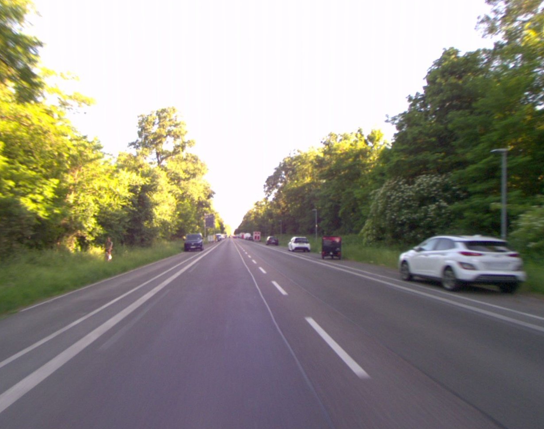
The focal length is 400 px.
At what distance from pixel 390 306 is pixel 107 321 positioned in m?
6.32

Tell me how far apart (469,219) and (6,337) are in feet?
79.5

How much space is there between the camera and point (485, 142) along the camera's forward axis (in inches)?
1081

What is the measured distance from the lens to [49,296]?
10.7 m

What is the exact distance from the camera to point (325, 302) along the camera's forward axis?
32.4 ft

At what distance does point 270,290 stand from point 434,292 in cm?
469

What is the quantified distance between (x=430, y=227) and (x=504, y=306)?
18.5m

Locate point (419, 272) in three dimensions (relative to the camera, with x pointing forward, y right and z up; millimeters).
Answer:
(13175, 4548, -1858)

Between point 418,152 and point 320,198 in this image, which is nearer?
point 418,152

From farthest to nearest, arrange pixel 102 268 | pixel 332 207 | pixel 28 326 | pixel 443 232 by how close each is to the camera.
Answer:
pixel 332 207
pixel 443 232
pixel 102 268
pixel 28 326

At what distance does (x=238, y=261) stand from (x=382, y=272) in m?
9.12

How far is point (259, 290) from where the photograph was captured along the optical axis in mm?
11901

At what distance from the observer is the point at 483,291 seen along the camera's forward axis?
12.9 m

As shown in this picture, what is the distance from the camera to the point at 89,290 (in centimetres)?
1264

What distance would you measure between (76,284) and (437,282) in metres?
11.4

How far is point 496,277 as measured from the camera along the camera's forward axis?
10.9 metres

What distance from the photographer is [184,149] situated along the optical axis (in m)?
73.7

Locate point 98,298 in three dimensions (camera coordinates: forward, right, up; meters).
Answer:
(10.99, -5.05, -2.43)

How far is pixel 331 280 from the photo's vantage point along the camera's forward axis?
1484 centimetres

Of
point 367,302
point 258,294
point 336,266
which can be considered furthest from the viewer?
point 336,266

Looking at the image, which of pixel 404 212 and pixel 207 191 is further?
pixel 207 191

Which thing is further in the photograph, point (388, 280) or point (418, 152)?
point (418, 152)

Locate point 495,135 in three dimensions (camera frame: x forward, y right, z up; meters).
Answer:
(23.31, 11.77, 4.12)
